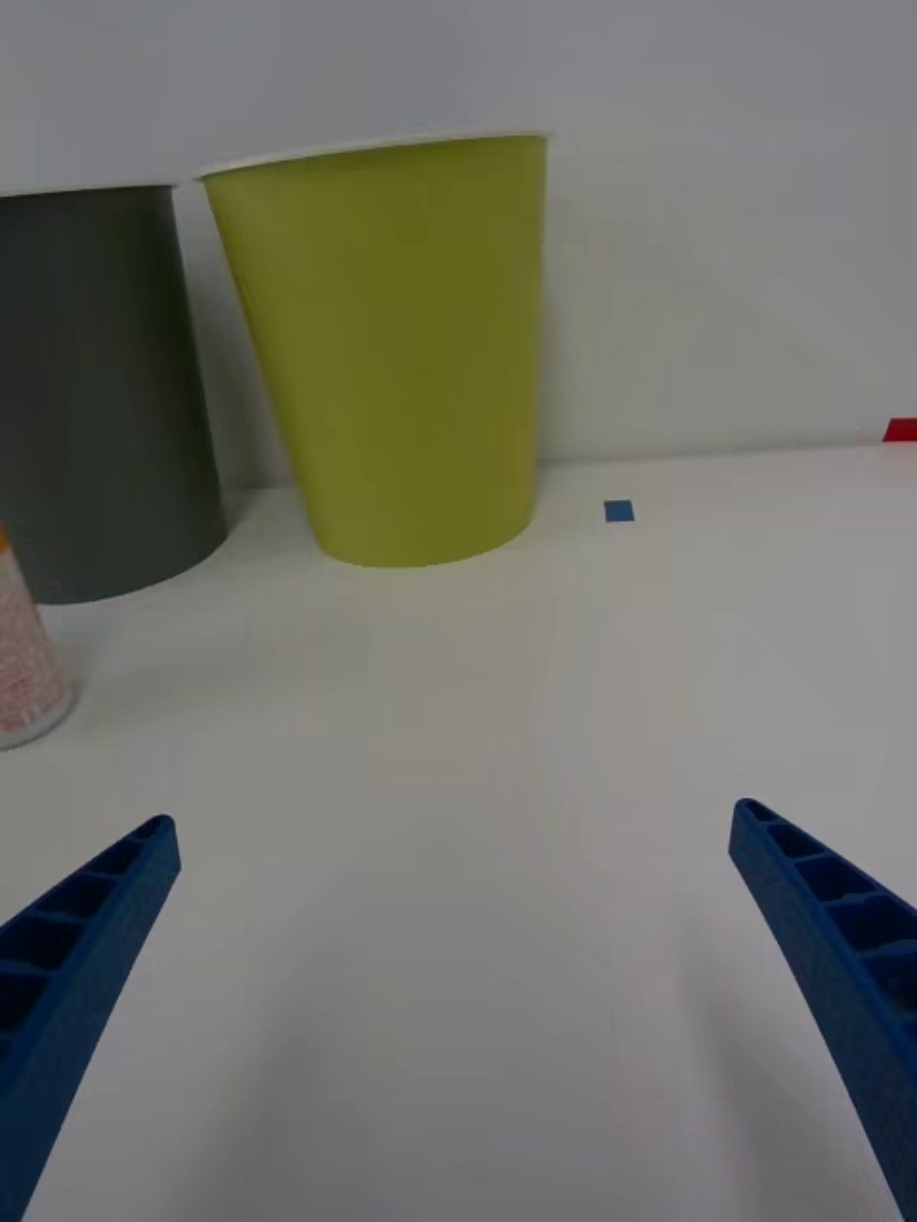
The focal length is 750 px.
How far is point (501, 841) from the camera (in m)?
0.272
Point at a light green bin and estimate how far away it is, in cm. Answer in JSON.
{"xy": [396, 337], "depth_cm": 39.9}
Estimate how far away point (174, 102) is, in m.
0.492
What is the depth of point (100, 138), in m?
0.505
